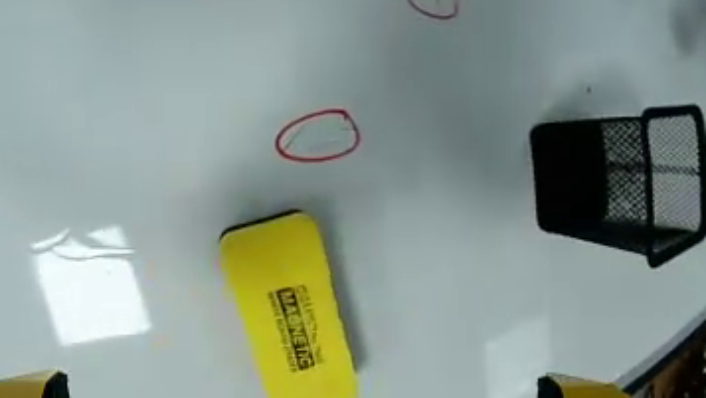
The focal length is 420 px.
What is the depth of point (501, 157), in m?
0.239
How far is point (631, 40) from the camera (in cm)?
25.6
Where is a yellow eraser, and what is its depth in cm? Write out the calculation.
Position in the image: (277, 270)
Edge pixels: (246, 330), (337, 304)
Size in pixels = √((337 - 246)² + (330 - 304)²) = 95 px
True size ≈ 4.7 cm
Depth = focal length × true size / size in pixels = 420 × 4.7 / 95 = 20.8 cm
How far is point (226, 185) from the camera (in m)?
0.215
